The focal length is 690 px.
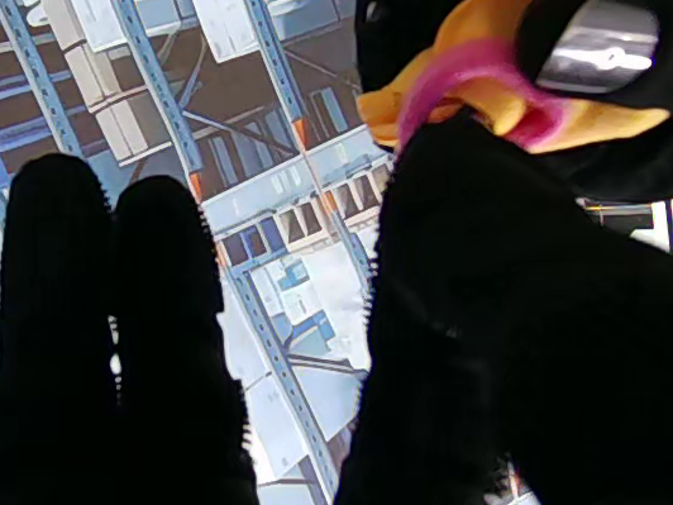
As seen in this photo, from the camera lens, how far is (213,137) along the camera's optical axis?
58.0 centimetres

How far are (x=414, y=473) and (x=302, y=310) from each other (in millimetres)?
536

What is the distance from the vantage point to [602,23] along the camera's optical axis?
113 millimetres

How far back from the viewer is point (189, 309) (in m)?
0.104

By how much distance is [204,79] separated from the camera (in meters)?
0.580

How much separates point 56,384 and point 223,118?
20.55 inches

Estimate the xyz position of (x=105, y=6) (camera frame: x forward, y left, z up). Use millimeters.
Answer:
(512, 179, 192)

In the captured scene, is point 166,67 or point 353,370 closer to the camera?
point 166,67

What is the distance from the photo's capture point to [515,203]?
81mm

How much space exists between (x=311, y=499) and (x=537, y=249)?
0.588 metres

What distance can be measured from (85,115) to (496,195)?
0.463 meters

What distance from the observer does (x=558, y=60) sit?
11.7 cm

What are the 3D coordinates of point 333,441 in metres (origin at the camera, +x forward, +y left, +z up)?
(0.646, 0.006, -0.171)

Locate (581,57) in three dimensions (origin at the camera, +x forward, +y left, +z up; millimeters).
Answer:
(117, -36, 30)

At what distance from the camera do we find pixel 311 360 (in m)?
0.638

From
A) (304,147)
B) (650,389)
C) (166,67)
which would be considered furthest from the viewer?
(304,147)

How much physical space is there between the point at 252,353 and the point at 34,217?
1.631 ft

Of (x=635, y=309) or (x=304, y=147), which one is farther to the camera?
(x=304, y=147)

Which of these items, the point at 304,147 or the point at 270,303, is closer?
the point at 270,303

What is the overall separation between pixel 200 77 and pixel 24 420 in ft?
1.716

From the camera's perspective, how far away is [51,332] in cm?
9.3

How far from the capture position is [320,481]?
62.9 cm

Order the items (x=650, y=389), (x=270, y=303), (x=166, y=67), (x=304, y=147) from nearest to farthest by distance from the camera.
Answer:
(x=650, y=389) → (x=166, y=67) → (x=270, y=303) → (x=304, y=147)
